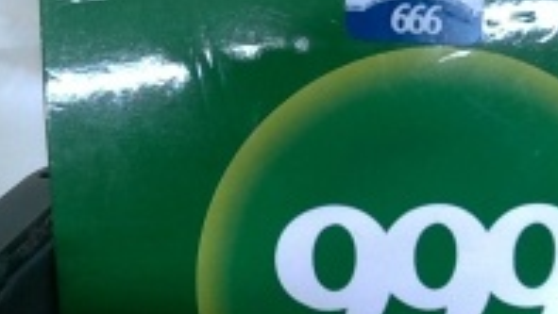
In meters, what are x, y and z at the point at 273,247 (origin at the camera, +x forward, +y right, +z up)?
(0.073, 0.000, -0.011)

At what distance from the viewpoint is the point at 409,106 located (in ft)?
0.23

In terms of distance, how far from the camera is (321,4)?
6.8 cm

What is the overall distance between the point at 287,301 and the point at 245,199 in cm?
1.3

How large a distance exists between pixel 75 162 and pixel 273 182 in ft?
0.07

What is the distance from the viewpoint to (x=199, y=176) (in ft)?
0.24

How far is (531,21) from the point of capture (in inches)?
2.65

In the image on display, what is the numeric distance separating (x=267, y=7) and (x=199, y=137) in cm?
1.6

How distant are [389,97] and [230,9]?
0.79 inches

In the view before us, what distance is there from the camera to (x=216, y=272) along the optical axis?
7.3cm

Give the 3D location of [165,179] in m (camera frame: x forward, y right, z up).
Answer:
(0.072, -0.013, -0.003)

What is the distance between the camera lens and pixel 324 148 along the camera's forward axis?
0.07m

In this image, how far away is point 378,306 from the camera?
73 millimetres

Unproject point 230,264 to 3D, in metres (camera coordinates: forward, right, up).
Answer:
(0.073, -0.005, -0.013)

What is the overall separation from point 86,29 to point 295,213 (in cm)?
3.1

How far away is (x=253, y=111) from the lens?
0.231 ft

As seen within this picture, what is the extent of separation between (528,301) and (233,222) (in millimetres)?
37

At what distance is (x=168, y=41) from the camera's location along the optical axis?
0.229ft
